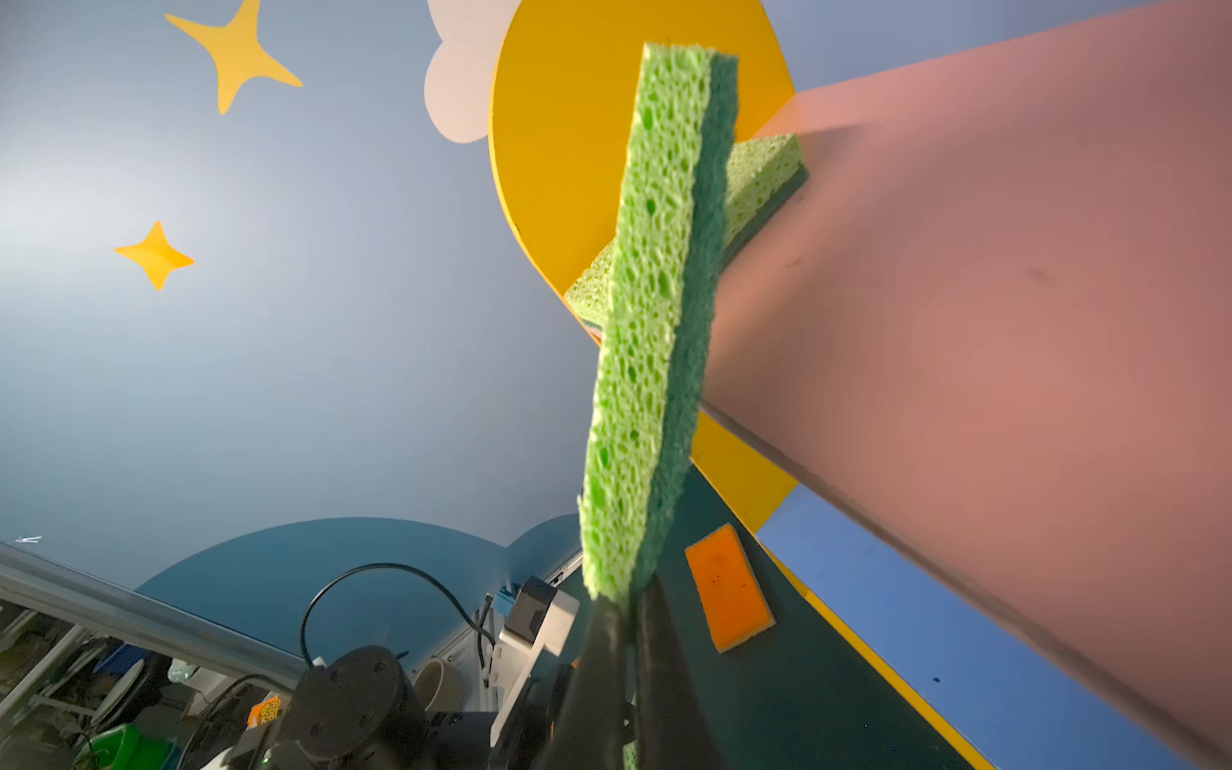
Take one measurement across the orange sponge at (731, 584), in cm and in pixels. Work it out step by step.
Physical size ≈ 6.8 cm
Opposite edges: (700, 598), (753, 575)
Apparent size = √((753 - 700)² + (598 - 575)²) = 58 px
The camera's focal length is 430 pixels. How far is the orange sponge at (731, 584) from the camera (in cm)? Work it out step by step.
Distance from the camera = focal length × physical size / apparent size = 430 × 6.8 / 58 = 50.4 cm
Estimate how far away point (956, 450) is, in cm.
9.4
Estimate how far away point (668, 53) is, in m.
0.08
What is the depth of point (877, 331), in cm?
12.6
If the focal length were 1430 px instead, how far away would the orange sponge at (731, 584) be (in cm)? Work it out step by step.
Distance from the camera = focal length × physical size / apparent size = 1430 × 6.8 / 58 = 167.7 cm
